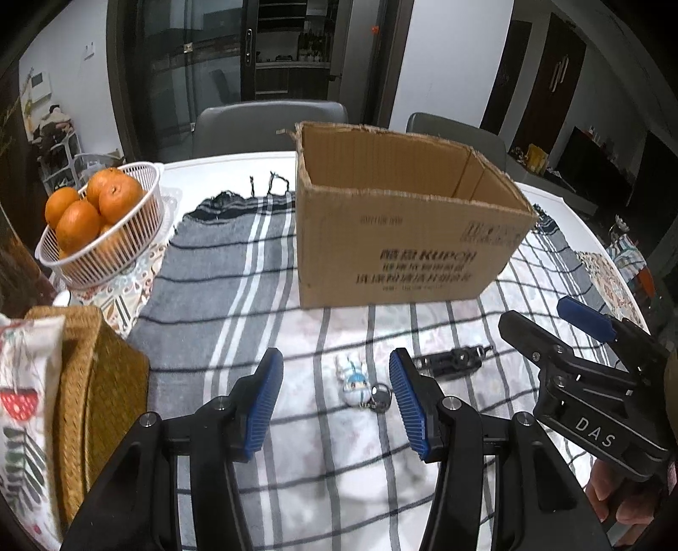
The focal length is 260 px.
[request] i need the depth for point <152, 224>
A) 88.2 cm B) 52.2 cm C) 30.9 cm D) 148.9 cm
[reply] C)
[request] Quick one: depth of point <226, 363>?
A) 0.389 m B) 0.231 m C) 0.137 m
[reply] B)
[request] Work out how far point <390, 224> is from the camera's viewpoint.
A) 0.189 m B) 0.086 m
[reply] A)
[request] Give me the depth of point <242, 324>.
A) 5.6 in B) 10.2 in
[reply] B)
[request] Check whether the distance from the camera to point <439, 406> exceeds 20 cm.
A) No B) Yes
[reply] A)
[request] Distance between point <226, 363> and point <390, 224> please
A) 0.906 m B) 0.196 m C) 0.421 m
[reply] B)
